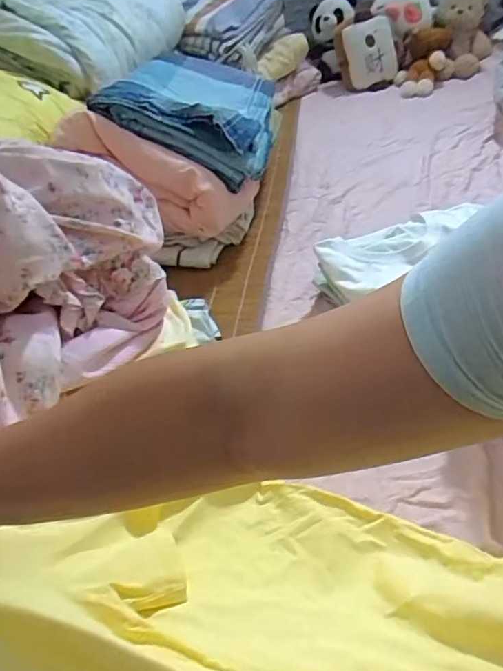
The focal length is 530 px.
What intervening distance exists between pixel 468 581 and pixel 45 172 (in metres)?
0.560

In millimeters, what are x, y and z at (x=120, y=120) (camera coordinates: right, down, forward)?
(-204, -342, 856)

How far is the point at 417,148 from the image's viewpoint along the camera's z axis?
4.051 ft

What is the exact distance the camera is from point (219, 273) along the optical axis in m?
0.933

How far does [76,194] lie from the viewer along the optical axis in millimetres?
561

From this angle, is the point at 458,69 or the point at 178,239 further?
the point at 458,69

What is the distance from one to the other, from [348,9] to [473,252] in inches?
66.81

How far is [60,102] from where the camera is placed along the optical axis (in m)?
0.960

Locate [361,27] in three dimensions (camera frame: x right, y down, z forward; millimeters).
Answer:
(330, -915, 1528)

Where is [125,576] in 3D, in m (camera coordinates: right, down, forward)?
(-0.098, 0.191, 0.437)

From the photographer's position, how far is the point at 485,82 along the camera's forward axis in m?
1.457

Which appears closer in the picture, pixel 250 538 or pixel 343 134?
pixel 250 538

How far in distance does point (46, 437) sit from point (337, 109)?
139.4 centimetres

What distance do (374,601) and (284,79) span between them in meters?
1.472

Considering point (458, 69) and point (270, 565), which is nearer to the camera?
point (270, 565)

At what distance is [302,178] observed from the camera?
1.151 meters

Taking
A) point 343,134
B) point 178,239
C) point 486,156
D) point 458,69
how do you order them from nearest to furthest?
point 178,239
point 486,156
point 343,134
point 458,69

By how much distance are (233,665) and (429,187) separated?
97.3 cm

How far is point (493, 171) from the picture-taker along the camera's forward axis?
108.8cm

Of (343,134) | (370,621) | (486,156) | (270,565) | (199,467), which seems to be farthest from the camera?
(343,134)

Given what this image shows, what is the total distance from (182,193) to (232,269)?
0.501ft

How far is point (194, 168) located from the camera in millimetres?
877

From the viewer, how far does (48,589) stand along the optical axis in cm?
40.8
